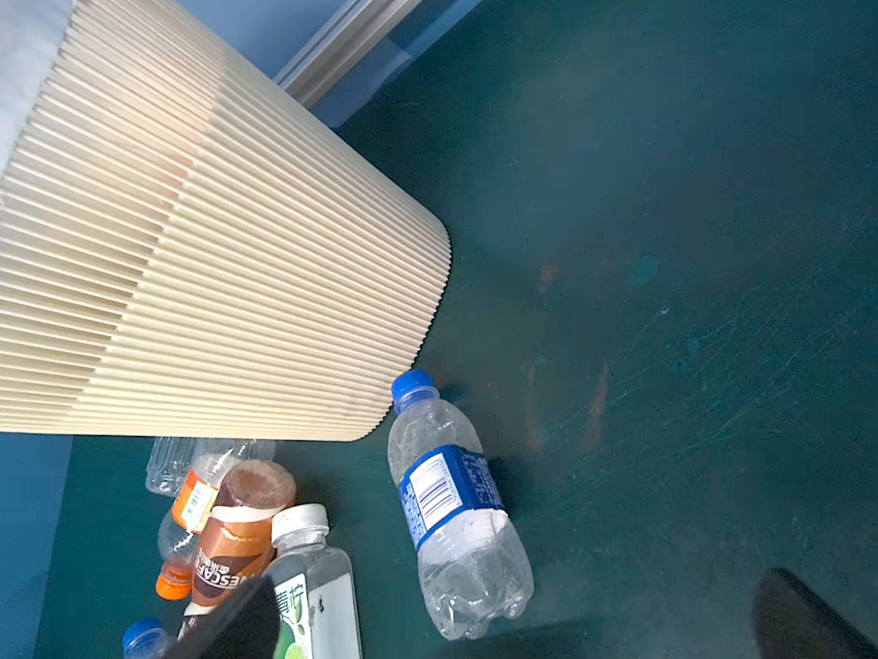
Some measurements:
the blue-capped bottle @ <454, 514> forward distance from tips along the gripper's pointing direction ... 13.7 cm
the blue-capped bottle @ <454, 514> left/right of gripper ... Left
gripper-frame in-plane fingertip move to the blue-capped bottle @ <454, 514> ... 2.3 cm to the left; 12.6 cm down
